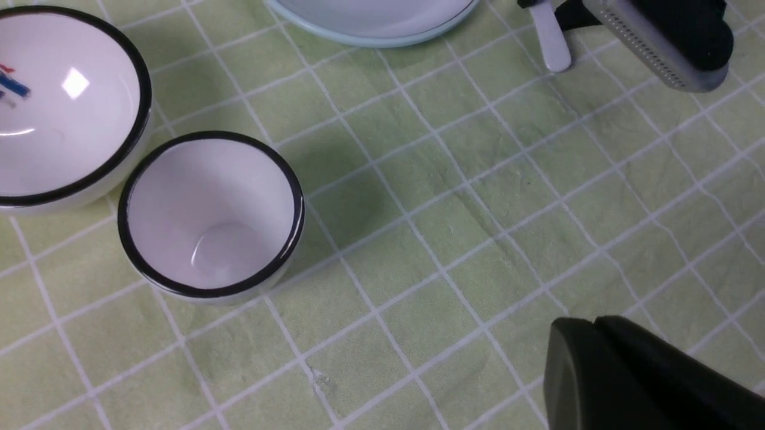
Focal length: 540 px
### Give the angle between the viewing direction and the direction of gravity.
23°

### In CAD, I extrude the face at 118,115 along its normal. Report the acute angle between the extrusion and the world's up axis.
54°

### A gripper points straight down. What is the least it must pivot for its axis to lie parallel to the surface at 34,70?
35°

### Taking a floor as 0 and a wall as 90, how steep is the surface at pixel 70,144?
7°

